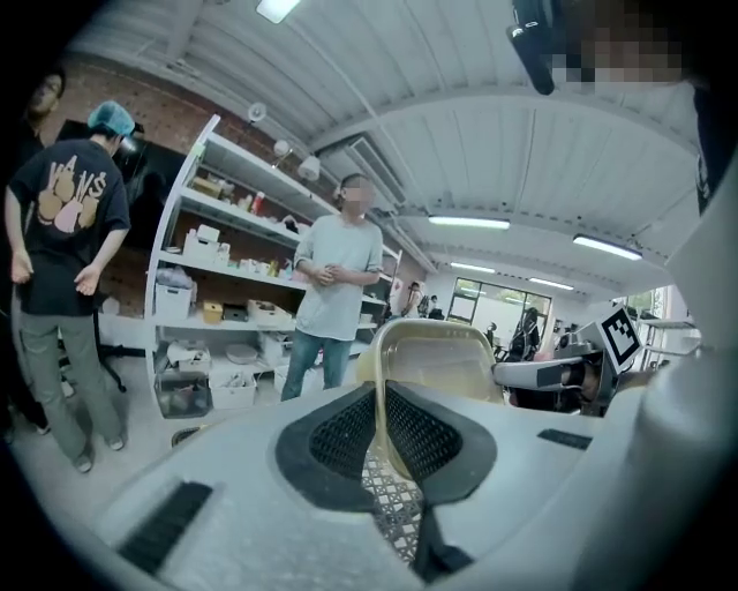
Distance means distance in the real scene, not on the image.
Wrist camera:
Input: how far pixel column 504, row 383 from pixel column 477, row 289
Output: 654 centimetres.
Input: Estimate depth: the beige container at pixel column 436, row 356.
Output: 18 centimetres.
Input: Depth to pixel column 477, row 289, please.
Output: 564 centimetres.
